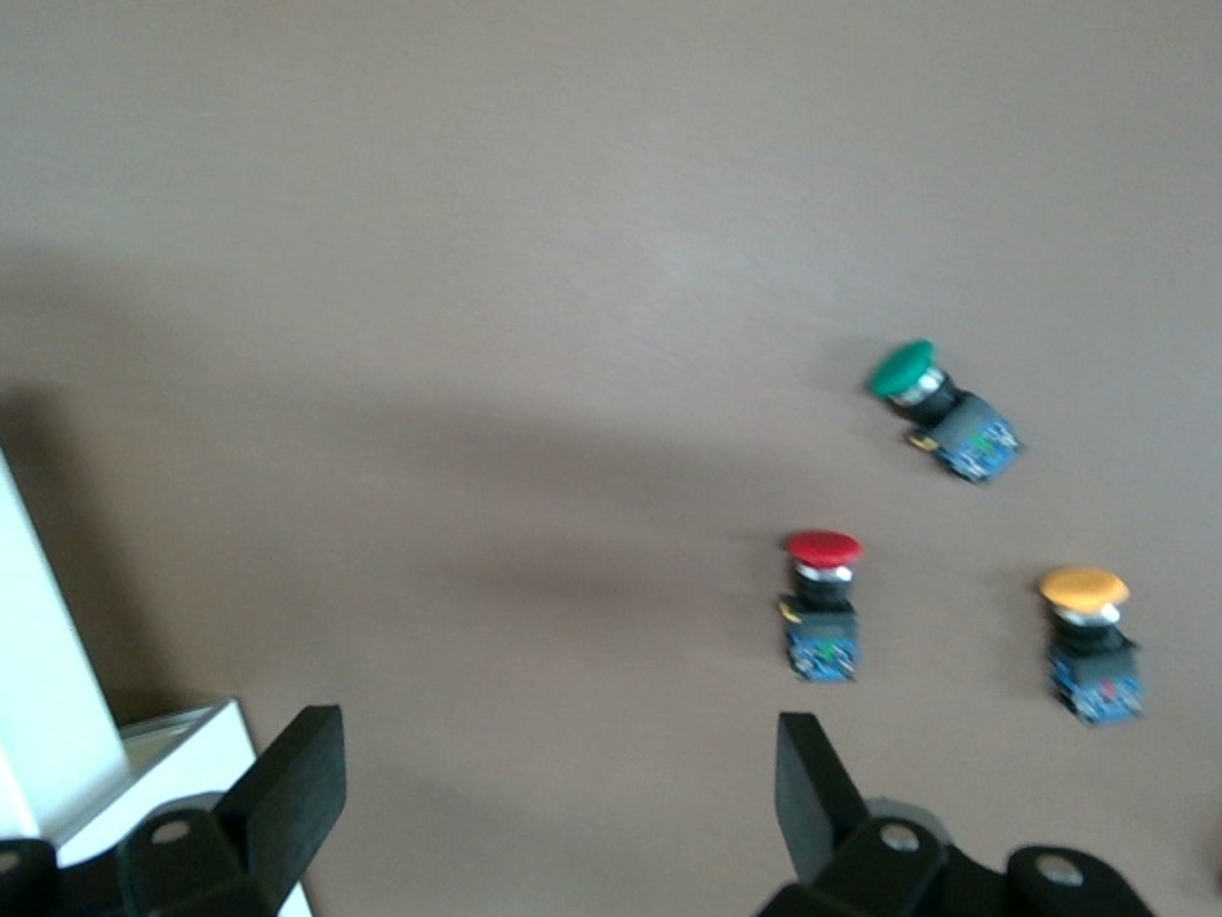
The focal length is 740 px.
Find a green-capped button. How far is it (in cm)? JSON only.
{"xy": [909, 362], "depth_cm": 37.8}
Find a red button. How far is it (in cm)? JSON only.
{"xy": [816, 549], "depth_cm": 39.9}
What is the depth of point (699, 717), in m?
0.44
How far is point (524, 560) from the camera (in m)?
0.42
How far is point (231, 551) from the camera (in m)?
0.43
